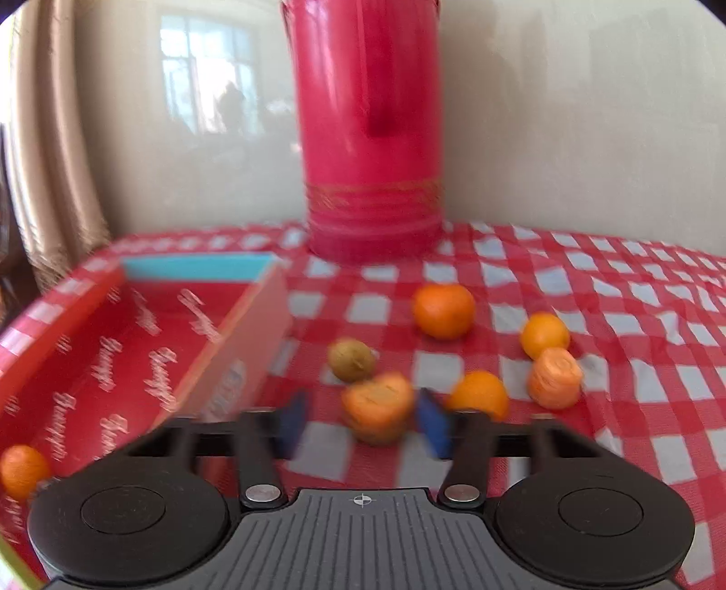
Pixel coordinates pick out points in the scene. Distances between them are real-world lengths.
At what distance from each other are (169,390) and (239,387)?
66mm

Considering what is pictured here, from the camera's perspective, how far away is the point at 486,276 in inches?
11.43

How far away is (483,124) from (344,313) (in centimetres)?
29.7

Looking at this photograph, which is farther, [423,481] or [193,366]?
[193,366]

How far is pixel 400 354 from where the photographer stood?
0.217m

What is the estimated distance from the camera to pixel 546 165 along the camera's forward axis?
0.361 m

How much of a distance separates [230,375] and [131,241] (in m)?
0.468

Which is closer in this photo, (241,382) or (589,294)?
(241,382)

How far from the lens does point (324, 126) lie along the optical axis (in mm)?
261

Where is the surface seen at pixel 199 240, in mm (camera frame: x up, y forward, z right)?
(99, 416, -223)

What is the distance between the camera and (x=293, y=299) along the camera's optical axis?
28.0 cm

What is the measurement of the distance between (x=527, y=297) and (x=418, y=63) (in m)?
0.218

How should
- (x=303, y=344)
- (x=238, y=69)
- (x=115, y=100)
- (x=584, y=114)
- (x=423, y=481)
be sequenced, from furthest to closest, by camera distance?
(x=115, y=100) → (x=238, y=69) → (x=584, y=114) → (x=303, y=344) → (x=423, y=481)

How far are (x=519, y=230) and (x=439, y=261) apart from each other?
0.465 feet

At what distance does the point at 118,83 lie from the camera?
1.205ft

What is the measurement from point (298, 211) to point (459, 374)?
350 mm

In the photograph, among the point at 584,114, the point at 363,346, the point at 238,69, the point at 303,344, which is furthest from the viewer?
the point at 238,69

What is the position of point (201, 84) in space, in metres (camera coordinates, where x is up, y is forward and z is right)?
(0.333, 0.370, -0.236)

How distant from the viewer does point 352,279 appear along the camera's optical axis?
0.985 ft

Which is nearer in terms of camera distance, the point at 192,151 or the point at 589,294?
the point at 589,294

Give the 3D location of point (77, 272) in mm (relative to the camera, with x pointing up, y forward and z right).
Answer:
(63, 381, -438)

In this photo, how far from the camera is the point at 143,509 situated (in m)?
0.047

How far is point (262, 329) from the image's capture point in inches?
7.71
